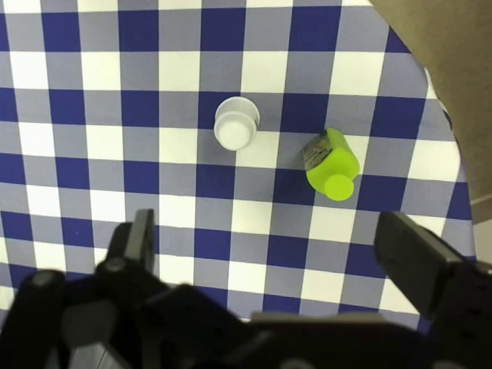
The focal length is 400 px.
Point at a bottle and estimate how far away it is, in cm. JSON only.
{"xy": [332, 167], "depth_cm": 34.2}
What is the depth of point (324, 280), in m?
0.481
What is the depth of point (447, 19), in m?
1.045
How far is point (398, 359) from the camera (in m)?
0.085
